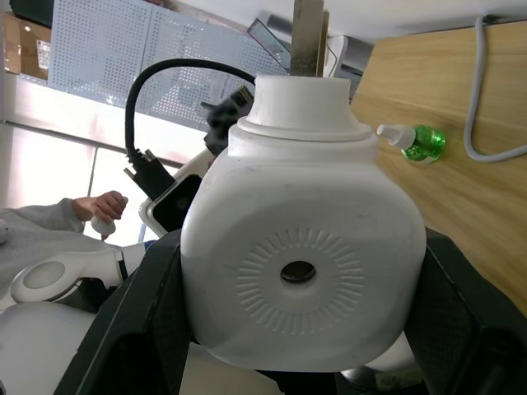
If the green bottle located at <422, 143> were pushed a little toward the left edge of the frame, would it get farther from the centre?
no
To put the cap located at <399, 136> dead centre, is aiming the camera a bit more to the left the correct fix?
no
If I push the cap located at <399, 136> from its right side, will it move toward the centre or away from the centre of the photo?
toward the centre
